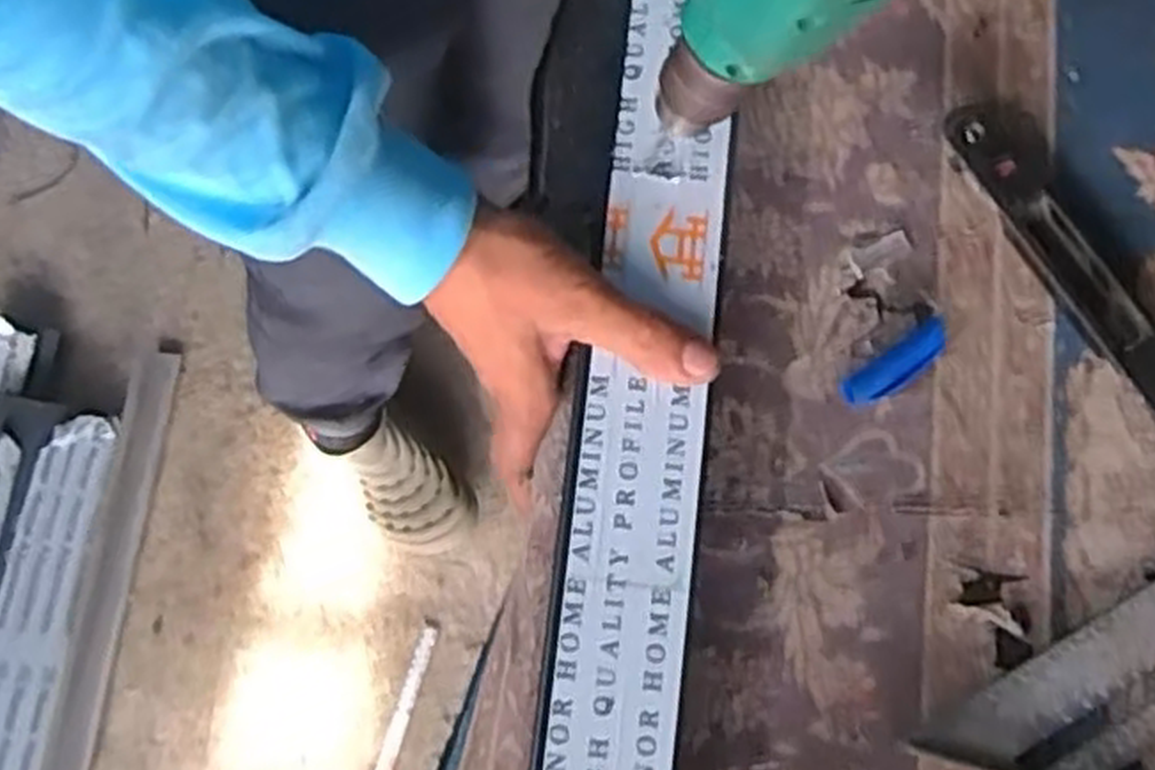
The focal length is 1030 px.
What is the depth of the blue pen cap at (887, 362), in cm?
46.1
